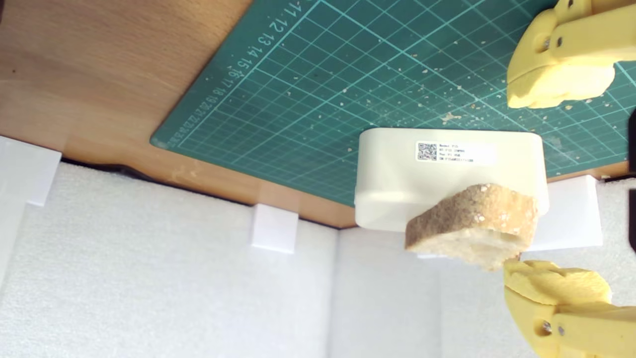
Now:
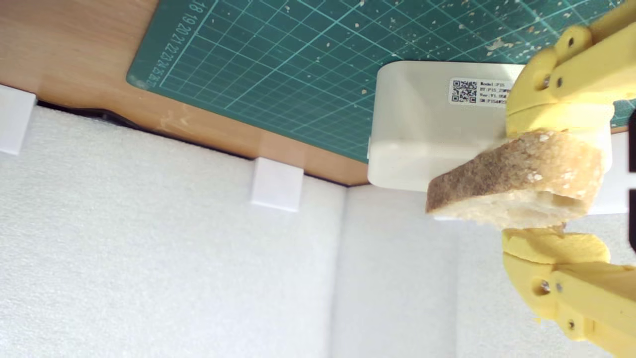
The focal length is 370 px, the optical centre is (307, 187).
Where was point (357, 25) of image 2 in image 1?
[341, 103]
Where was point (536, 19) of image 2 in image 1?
[476, 99]
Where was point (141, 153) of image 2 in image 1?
[152, 202]
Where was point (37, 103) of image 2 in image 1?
[61, 160]
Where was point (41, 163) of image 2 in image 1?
[63, 213]
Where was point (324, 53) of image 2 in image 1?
[317, 122]
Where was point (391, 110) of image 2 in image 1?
[371, 166]
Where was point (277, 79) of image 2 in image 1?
[278, 140]
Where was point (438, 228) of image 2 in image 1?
[421, 265]
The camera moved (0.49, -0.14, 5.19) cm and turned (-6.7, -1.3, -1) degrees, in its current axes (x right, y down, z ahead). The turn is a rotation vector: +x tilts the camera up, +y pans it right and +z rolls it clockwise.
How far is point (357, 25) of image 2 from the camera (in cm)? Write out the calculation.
In image 1: (341, 103)
Lens distortion: small
With the camera's turn undone = (341, 103) rotated by (6.7, 1.3, 1) degrees = (353, 56)
Disparity in y = 56 - 25 = 31 px
Pixels from centre = 56 - 187 = -131 px
Depth = (focal length * move down - pixels from centre * move ahead) / disparity = (370 * (-0.14) - (-131) * 5.19) / 31 = (-51.8 - (-679.89)) / 31 = 628.09 / 31 = 20.3 cm
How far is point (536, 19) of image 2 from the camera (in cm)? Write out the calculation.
In image 1: (476, 99)
Lens distortion: small
With the camera's turn undone = (476, 99) rotated by (6.7, 1.3, 1) degrees = (494, 54)
Disparity in x = 494 - 536 = -42 px
Pixels from centre = 494 - 307 = 187 px
Depth = (focal length * move right - pixels from centre * move ahead) / disparity = (370 * 0.49 - 187 * 5.19) / (-42) = (181.3 - 970.53) / (-42) = -789.23 / (-42) = 18.8 cm
